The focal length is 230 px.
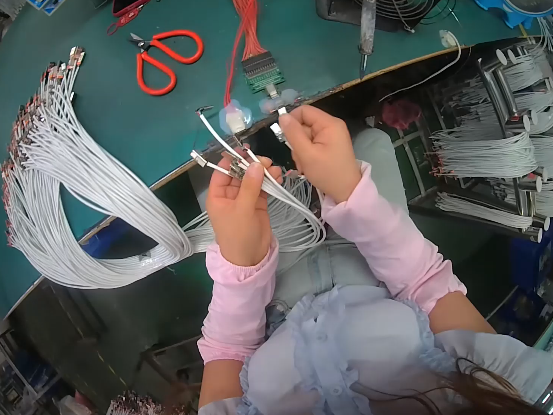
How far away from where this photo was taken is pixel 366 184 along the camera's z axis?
215mm

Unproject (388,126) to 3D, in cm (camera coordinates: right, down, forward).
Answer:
(54.1, -38.5, 97.2)

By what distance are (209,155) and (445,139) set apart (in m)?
0.901

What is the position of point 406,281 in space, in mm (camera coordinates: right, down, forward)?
(168, 95, 253)

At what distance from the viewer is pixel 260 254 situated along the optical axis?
9.57 inches

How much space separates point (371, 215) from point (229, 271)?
15.4 cm

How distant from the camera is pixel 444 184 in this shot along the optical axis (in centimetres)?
101.9

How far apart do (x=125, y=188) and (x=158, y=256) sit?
0.170 meters

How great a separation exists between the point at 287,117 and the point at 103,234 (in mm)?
1020

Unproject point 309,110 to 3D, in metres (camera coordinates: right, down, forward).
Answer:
(0.032, -0.093, 0.208)

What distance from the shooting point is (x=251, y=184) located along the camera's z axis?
0.720ft

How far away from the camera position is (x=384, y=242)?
241 millimetres

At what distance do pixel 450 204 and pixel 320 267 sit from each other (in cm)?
68.9

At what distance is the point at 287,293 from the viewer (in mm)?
354

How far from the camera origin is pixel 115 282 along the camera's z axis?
0.323 m

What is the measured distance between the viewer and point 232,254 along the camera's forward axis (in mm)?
225

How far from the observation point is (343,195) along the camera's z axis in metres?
0.225

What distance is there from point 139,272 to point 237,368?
0.234 m
